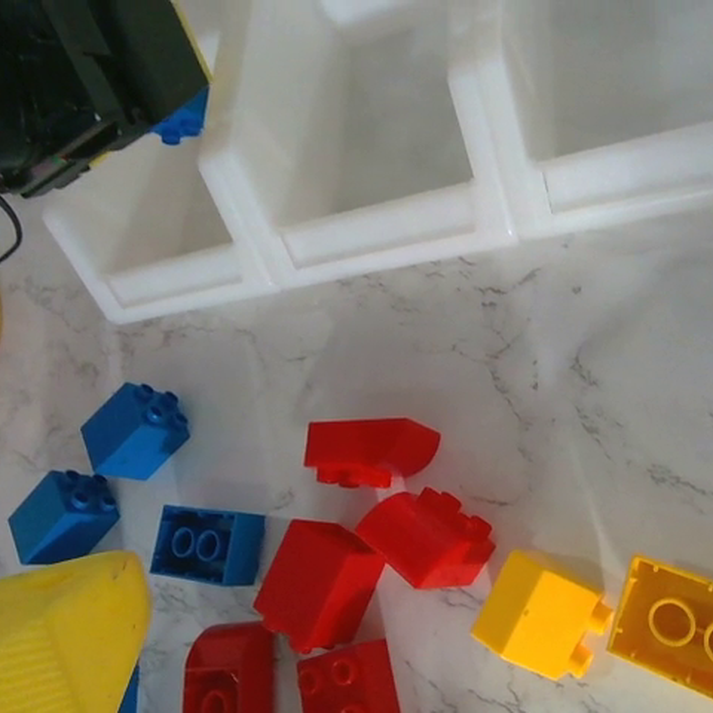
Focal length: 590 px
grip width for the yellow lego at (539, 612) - 3.4 cm
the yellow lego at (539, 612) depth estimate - 18.8 cm
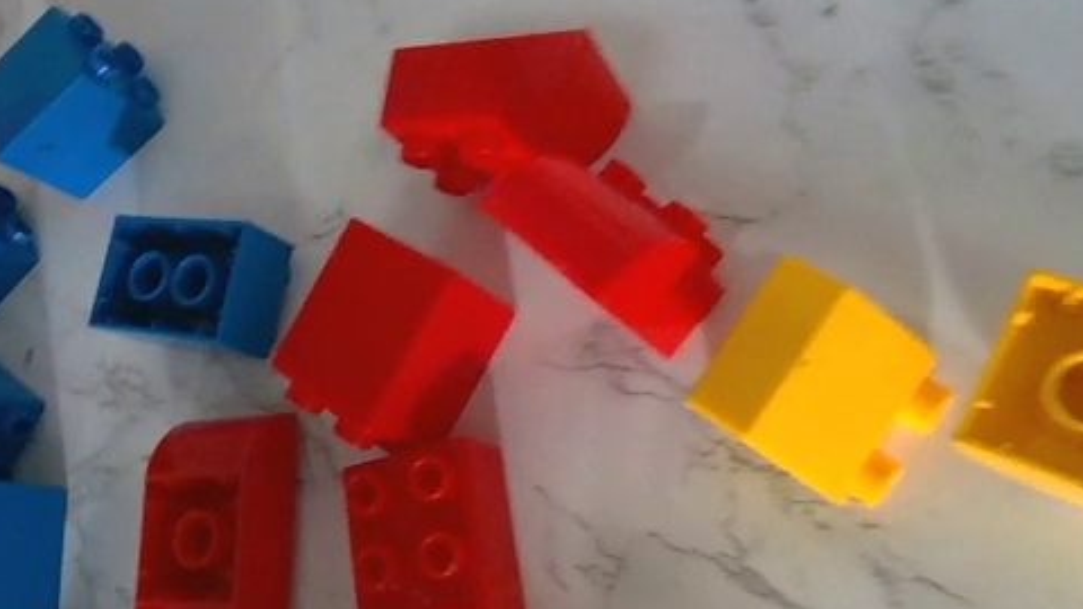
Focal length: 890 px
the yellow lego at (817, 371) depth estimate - 15.0 cm
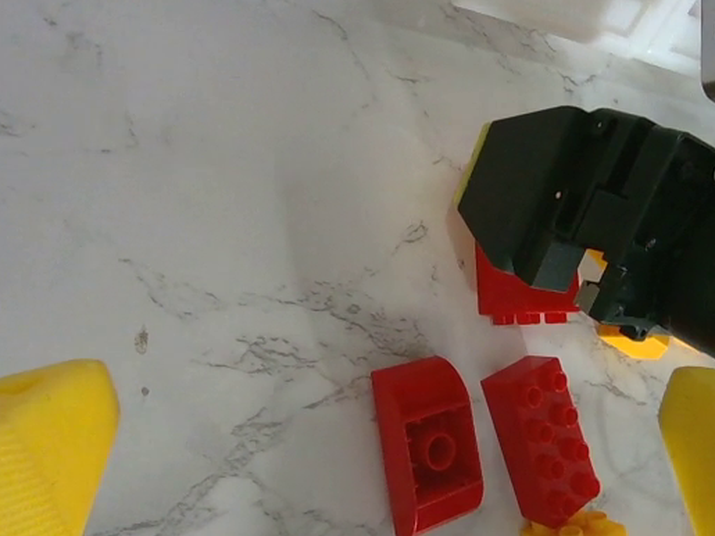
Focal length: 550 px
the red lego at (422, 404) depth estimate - 20.1 cm
